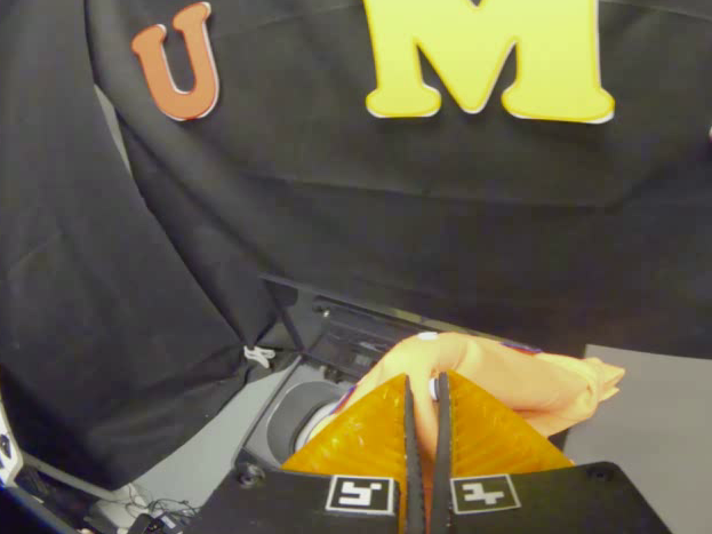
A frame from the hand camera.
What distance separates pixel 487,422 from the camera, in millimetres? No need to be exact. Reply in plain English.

Around 101 mm.

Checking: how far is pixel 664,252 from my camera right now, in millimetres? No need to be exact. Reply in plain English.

Around 486 mm.

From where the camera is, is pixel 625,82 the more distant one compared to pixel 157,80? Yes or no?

no

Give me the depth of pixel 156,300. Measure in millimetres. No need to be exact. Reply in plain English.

That's 1079 mm.

